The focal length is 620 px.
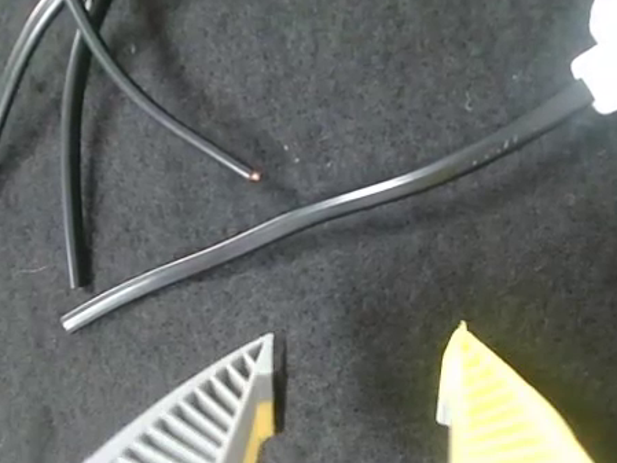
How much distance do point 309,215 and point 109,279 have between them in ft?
0.186

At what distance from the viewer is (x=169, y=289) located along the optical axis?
154 mm

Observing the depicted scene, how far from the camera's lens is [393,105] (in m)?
0.139

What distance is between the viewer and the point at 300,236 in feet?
0.471

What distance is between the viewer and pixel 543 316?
12.4 centimetres

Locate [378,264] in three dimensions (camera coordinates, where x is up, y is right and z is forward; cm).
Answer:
(-0.7, 1.5, 13.7)

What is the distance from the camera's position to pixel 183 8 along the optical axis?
15.9cm

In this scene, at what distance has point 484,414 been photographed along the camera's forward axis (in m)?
0.099

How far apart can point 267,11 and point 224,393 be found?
0.302 feet

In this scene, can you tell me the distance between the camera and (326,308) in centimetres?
14.0

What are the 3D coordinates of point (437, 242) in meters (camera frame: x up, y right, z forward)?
(-0.002, 0.027, 0.133)

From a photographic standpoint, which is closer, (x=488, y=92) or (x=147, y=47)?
(x=488, y=92)

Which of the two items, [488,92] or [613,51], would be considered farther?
[488,92]

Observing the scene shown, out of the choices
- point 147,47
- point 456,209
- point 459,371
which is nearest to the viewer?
point 459,371

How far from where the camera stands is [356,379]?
136 mm

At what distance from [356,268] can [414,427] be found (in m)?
0.036

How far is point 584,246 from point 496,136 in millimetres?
28
